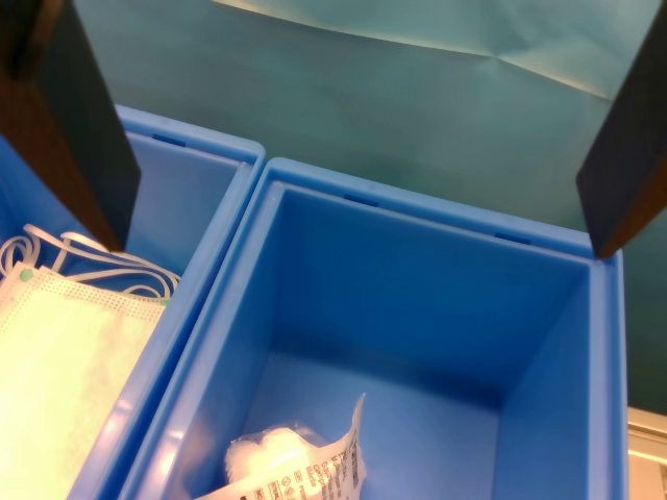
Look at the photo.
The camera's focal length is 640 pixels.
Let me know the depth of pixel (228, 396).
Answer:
26.5 cm.
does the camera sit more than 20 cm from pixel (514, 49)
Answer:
Yes.
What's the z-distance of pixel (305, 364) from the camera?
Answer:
35.8 cm.
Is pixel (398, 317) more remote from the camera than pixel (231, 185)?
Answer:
Yes.
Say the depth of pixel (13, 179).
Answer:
33.2 cm.
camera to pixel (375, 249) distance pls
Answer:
29.1 cm.
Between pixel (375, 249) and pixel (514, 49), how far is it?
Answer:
16.7 cm.
